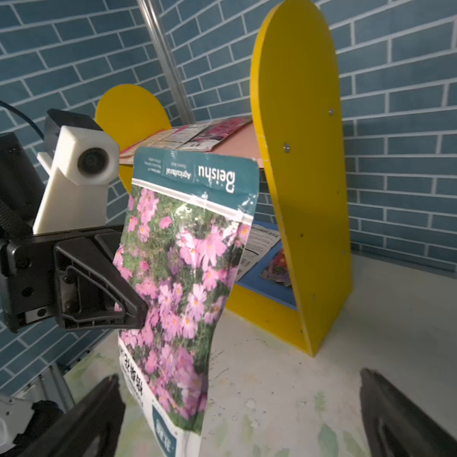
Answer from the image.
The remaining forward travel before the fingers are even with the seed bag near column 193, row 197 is eight centimetres.
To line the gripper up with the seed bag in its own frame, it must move four centimetres up.
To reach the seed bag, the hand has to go left.
